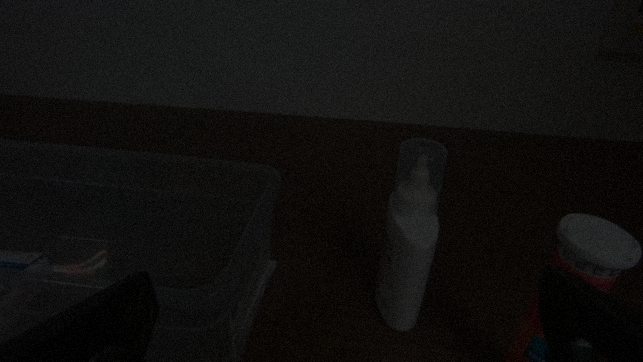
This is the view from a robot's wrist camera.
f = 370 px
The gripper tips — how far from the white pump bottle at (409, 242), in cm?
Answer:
14.9 cm
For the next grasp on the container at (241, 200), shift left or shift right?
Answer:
Left
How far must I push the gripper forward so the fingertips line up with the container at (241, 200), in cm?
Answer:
18.5 cm
